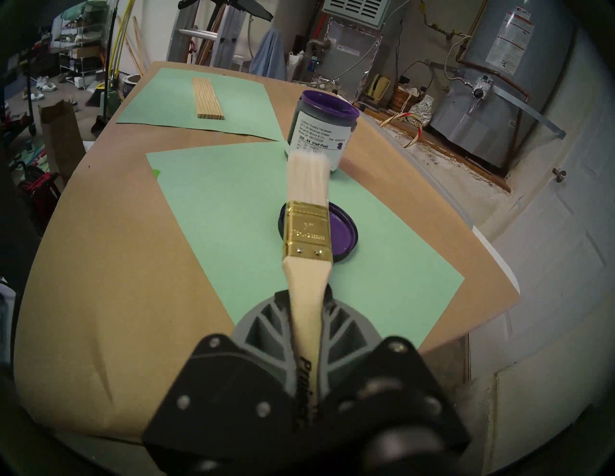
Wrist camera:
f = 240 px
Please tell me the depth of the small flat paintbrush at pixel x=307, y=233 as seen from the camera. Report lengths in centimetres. 13.6 centimetres.
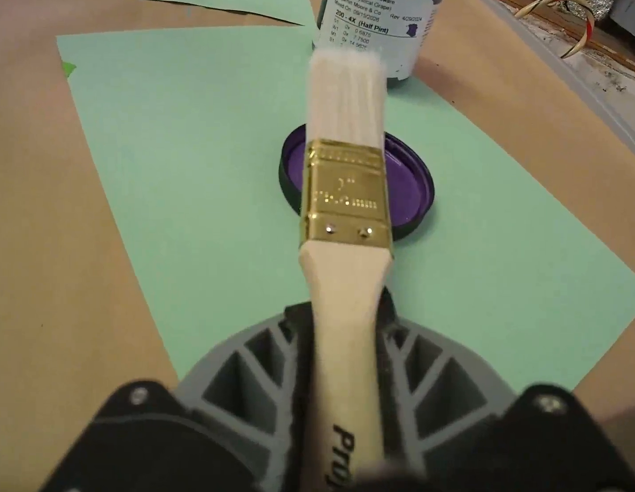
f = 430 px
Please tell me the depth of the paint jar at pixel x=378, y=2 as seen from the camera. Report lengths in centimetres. 22.3 centimetres.
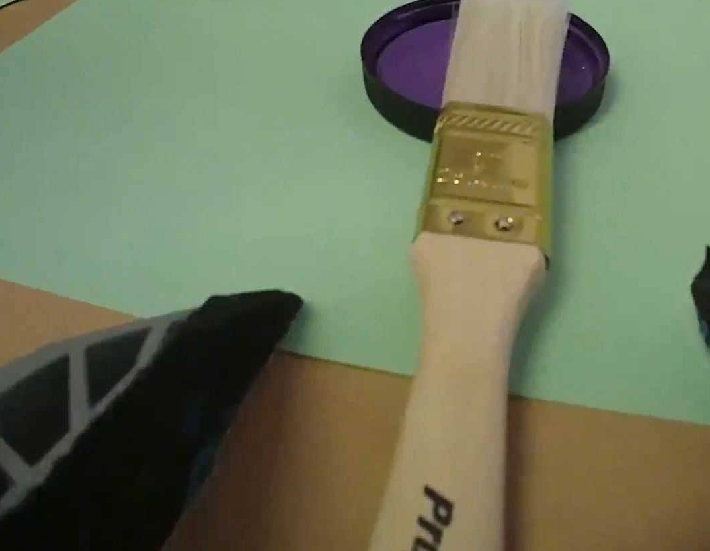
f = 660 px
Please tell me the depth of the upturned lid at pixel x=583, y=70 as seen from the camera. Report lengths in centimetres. 17.5 centimetres.
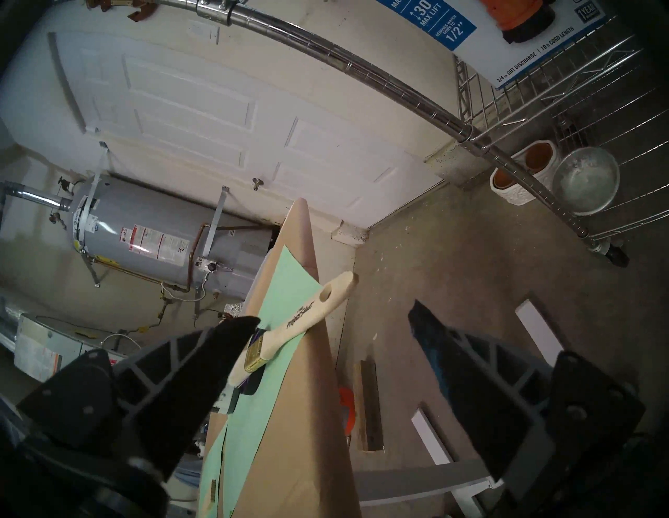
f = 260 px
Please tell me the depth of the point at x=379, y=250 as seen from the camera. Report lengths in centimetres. 169.1 centimetres.
